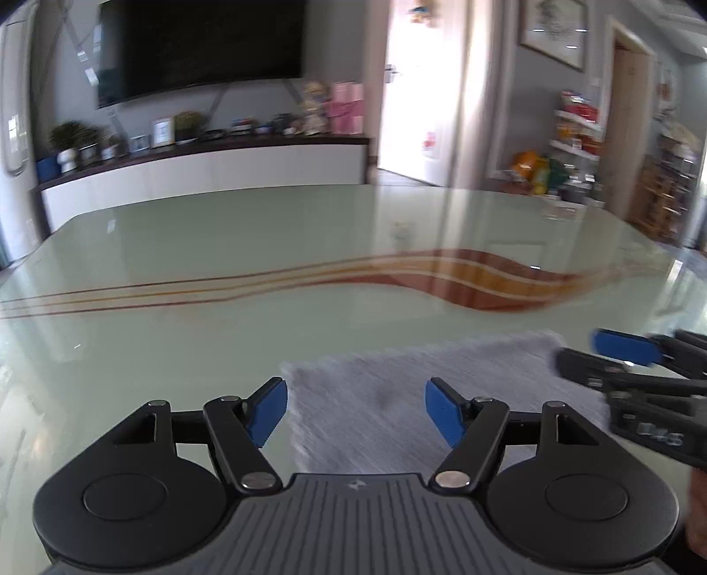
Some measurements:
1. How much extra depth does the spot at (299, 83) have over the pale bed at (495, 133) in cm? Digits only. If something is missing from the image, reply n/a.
n/a
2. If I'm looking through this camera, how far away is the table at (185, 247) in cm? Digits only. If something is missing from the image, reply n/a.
35.6
